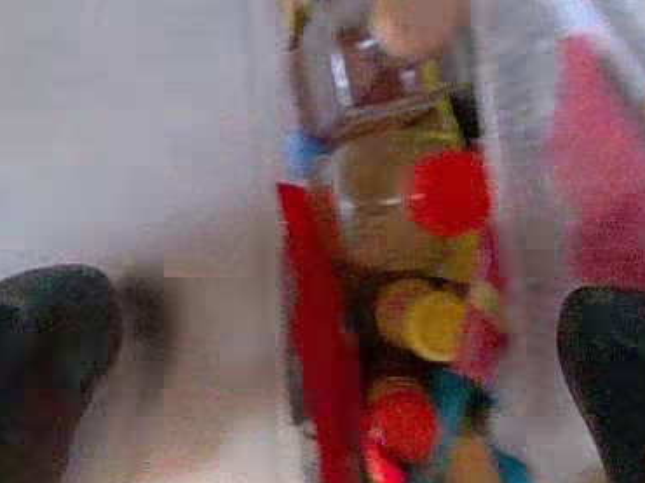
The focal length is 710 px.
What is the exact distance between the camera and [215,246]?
2.156 ft

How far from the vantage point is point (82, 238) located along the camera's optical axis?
63.3 cm

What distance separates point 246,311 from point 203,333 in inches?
1.81

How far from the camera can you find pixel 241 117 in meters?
0.66

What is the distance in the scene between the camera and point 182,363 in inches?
25.95

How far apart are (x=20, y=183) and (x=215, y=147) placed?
17.9 centimetres

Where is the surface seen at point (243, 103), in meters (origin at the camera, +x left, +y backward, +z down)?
(0.075, -0.656, -0.128)

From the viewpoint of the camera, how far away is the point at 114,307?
0.10 m

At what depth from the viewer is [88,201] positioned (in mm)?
633

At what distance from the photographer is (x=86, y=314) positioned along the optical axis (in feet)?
0.29

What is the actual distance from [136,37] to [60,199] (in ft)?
0.54

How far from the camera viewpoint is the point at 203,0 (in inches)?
25.41

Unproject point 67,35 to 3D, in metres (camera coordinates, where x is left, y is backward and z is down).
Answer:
(0.231, -0.623, -0.186)

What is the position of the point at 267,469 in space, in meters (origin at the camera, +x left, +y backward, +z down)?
(0.054, -0.682, 0.221)

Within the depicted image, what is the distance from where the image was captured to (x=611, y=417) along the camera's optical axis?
91mm
